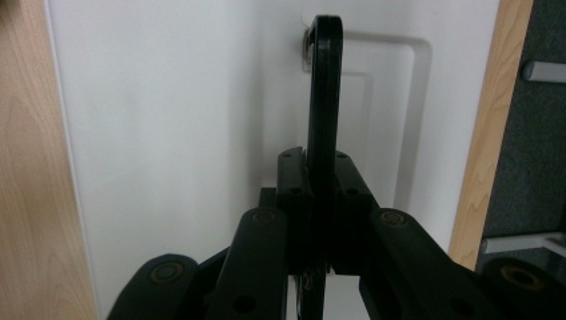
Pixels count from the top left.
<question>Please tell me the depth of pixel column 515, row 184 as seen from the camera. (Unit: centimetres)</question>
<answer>122.4 centimetres</answer>
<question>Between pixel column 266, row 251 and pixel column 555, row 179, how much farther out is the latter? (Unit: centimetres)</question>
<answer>121.6 centimetres</answer>
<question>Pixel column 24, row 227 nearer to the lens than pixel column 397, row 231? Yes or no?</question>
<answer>no</answer>
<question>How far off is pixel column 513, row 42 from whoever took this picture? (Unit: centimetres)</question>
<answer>30.4 centimetres</answer>
